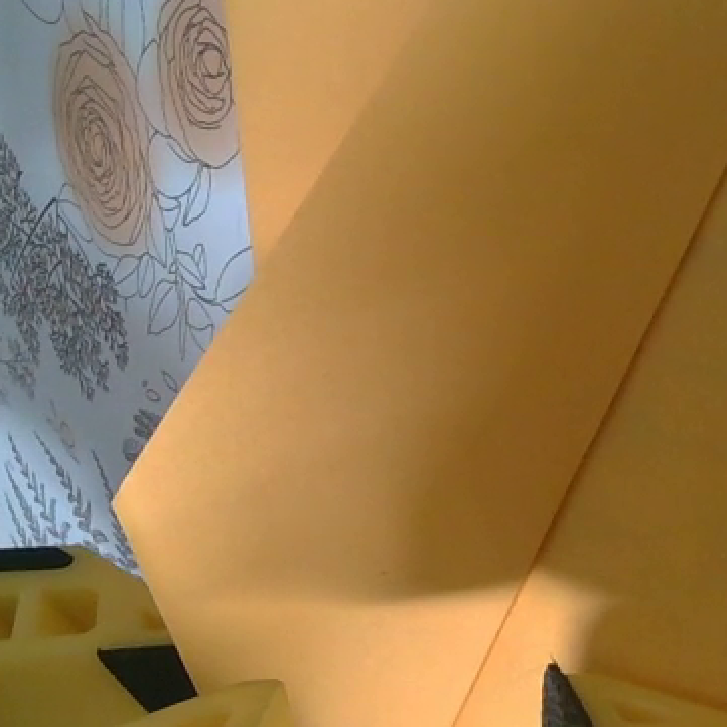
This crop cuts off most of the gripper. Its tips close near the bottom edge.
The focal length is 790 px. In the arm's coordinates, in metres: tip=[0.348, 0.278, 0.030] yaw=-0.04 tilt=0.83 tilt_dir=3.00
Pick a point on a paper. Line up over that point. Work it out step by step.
Paper: pixel (337, 504)
Where the gripper would land: (513, 650)
Gap right in the image ≈ -0.017 m
Gap up in the image ≈ 0.021 m
Image right, in the arm's axes = (cos(yaw), sin(yaw)) = (cos(-0.04), sin(-0.04)) = (0.999, -0.040)
Image up, in the arm's axes = (-sin(yaw), cos(yaw)) = (0.040, 0.999)
Move = gap right * image right + gap up * image up = -0.017 * (0.999, -0.040) + 0.021 * (0.040, 0.999) = (-0.016, 0.022) m
New position = tip + move = (0.348, 0.278) + (-0.016, 0.022) = (0.332, 0.300) m
Distance to move = sqrt((-0.016)^2 + 0.022^2) = 0.027 m
Lined up already (within 0.02 m)? 0.027 >= 0.02, so no
